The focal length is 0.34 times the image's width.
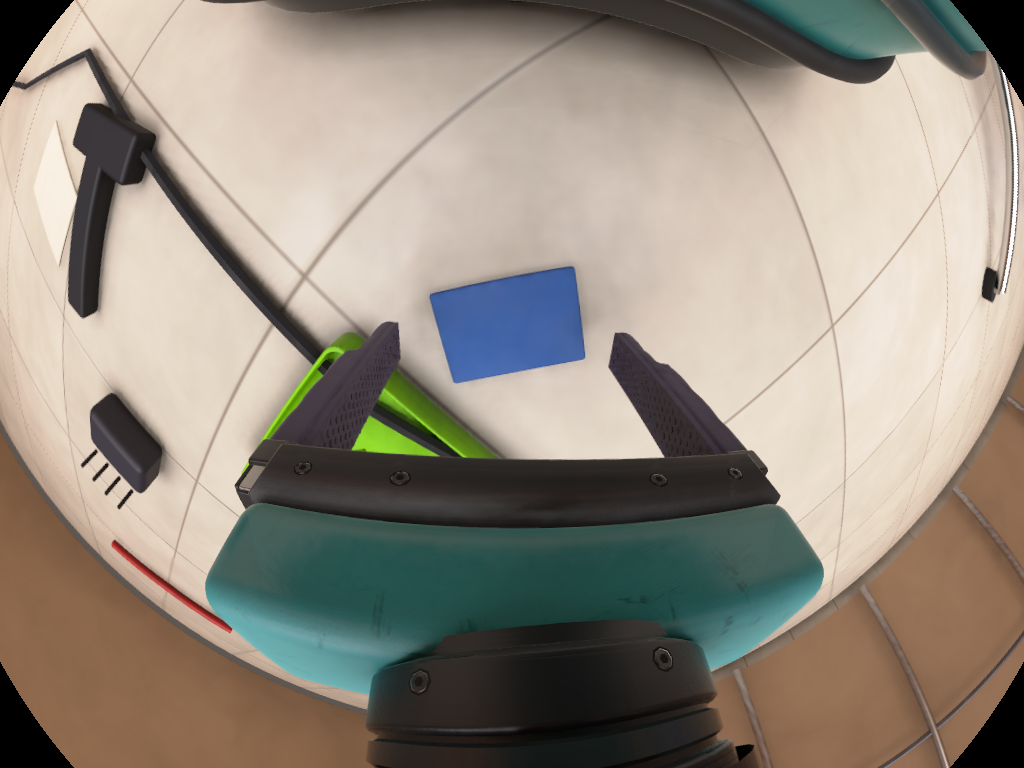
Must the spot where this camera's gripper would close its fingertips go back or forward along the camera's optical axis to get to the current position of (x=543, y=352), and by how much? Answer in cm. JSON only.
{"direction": "forward", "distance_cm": 4.2}

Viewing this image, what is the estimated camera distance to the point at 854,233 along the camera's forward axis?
0.671ft

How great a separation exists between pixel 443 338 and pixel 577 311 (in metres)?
0.095

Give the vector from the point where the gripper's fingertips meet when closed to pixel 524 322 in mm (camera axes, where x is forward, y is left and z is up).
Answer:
(31, -11, 19)

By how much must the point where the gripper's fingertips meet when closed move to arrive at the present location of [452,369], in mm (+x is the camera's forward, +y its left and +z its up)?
(45, 40, -13)

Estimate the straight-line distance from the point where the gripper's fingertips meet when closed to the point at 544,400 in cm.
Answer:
8.2

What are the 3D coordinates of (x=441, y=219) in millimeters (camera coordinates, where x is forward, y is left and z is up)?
(207, 46, 106)

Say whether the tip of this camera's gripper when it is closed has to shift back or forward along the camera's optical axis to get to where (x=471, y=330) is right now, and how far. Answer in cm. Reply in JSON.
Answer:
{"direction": "forward", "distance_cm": 3.2}

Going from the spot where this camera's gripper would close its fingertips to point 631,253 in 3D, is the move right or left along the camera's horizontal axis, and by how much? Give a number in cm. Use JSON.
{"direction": "right", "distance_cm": 8.6}

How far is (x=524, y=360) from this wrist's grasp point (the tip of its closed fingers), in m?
0.047

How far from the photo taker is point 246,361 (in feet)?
0.799

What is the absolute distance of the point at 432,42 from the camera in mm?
146

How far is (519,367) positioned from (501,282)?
6.4cm

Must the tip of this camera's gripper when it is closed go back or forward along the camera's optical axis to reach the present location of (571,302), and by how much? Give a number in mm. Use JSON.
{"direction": "forward", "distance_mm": 26}

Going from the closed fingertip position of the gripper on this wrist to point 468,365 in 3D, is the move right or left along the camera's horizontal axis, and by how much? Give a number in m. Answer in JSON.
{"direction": "left", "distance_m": 0.029}

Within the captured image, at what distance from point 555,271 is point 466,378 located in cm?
10.0

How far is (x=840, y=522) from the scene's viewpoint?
1.478 ft

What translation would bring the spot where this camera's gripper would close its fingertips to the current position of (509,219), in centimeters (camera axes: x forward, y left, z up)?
(0.2, -0.1, 8.2)

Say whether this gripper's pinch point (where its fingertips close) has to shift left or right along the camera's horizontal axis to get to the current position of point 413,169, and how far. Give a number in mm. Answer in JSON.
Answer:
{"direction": "left", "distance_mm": 60}

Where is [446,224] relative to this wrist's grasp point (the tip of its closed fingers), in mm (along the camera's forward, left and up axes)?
(2, 40, 80)
